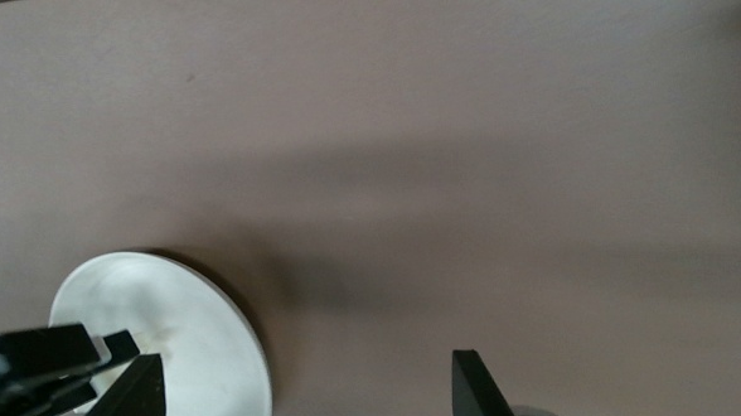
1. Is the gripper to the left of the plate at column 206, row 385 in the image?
No.
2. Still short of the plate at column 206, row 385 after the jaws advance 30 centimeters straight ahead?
No.
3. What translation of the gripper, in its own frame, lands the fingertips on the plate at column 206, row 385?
9.5 centimeters to the left, 12.6 centimeters down, 21.1 centimeters forward.
